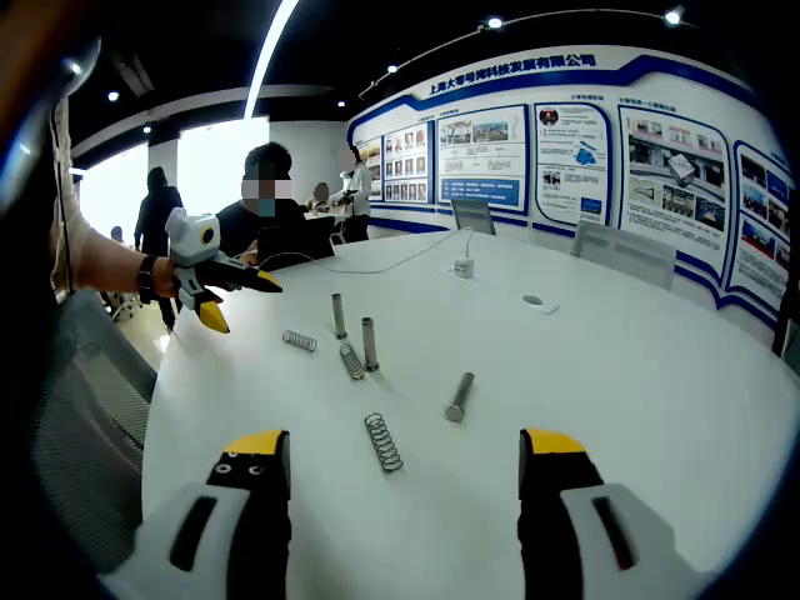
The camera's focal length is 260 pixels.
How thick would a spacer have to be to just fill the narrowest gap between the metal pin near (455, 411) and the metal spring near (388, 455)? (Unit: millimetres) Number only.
49
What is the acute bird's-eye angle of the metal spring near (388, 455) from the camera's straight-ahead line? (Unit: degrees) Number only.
21
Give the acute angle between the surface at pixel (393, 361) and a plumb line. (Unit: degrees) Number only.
90
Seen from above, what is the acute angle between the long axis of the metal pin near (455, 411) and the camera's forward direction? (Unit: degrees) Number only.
23
